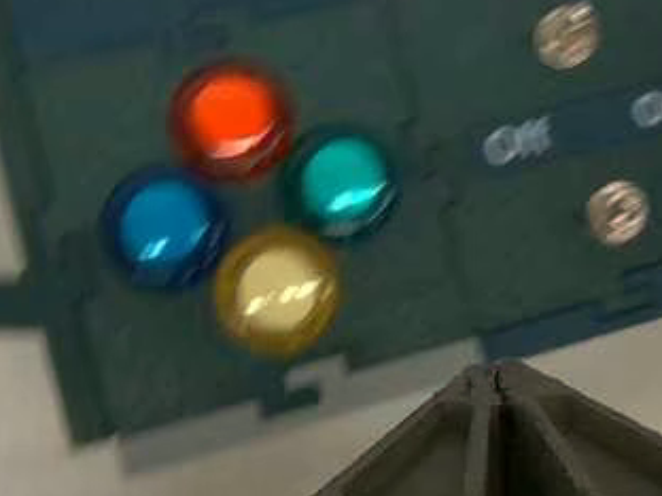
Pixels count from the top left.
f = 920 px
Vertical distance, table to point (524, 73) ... 3.4 inches
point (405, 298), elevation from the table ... 3.4 inches
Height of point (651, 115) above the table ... 3.4 inches
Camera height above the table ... 13.2 inches
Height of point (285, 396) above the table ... 3.4 inches
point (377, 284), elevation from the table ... 3.4 inches
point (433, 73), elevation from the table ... 3.4 inches
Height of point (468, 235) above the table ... 3.4 inches
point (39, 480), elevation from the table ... 0.0 inches
